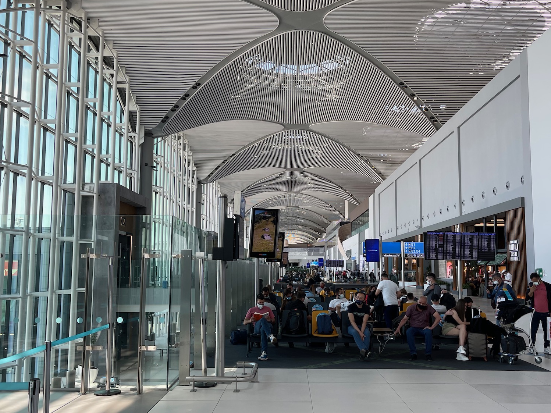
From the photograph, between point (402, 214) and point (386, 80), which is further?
point (402, 214)

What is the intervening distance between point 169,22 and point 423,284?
22.0 m

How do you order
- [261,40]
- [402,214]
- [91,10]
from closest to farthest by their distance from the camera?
[91,10] → [261,40] → [402,214]

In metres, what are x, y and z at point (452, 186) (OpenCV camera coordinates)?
(7.65, -0.87, 24.62)

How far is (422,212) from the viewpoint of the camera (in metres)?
30.3

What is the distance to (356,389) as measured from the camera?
22.0 ft

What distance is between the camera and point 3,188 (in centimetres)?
1156

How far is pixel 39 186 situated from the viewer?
1310 cm

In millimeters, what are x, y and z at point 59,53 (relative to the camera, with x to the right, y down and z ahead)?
(-5302, -3761, 14147)

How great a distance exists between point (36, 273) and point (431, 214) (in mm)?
24963

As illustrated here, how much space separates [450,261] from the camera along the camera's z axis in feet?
96.0

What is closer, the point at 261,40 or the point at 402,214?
the point at 261,40

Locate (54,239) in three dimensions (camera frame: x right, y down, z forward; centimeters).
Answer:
(-212, 32, 549)

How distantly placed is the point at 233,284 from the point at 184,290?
7.15 m

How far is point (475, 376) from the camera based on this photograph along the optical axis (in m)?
7.55

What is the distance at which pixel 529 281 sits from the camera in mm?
16789

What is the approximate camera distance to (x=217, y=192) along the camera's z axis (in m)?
48.5

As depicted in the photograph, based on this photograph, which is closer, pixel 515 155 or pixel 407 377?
pixel 407 377

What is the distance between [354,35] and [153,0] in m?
6.76

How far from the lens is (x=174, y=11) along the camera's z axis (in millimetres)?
16958

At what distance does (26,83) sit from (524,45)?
15602 millimetres

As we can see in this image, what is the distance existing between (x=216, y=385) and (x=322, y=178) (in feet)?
139

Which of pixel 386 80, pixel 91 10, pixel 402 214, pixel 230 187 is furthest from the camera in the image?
pixel 230 187
